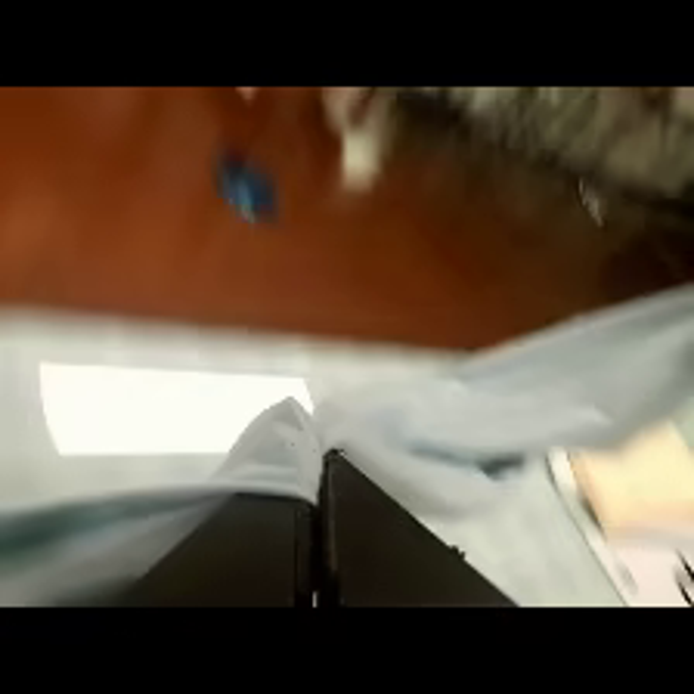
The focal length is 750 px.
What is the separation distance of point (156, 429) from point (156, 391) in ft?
0.139

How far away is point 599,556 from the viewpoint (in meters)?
0.920

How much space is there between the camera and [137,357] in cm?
73.3

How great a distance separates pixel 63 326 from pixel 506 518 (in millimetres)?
539

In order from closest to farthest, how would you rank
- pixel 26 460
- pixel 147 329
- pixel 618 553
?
1. pixel 26 460
2. pixel 147 329
3. pixel 618 553

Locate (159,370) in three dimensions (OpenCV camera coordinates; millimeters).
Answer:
(-162, 11, 740)

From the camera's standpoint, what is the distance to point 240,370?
0.800 metres

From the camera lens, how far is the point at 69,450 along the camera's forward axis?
2.093 ft

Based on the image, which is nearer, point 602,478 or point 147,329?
point 147,329

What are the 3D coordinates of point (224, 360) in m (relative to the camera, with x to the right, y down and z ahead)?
(-0.105, 0.002, 0.796)

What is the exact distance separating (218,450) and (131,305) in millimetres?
179

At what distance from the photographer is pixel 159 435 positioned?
69.6 centimetres

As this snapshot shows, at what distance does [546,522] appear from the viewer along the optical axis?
0.915m

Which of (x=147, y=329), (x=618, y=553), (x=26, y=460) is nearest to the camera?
(x=26, y=460)

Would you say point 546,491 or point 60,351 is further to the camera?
point 546,491

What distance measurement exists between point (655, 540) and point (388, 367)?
440 millimetres

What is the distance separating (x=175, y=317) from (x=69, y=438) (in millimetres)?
195

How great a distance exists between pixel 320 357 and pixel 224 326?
12.6 centimetres

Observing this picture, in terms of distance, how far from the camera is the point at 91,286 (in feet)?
2.464

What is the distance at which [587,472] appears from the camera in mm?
1024

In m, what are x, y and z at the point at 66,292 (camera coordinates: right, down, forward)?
(-0.251, -0.065, 0.727)

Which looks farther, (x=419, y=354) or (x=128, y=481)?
(x=419, y=354)

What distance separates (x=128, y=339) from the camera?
74.1 cm
